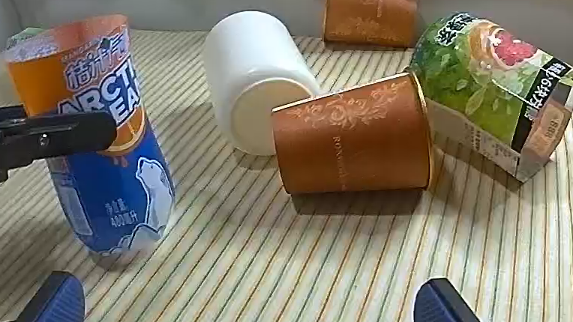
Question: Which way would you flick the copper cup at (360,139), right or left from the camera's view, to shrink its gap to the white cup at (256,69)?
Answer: Left

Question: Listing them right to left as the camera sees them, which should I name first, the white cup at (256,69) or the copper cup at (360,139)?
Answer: The copper cup

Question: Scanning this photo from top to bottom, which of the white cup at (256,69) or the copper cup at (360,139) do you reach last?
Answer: The copper cup

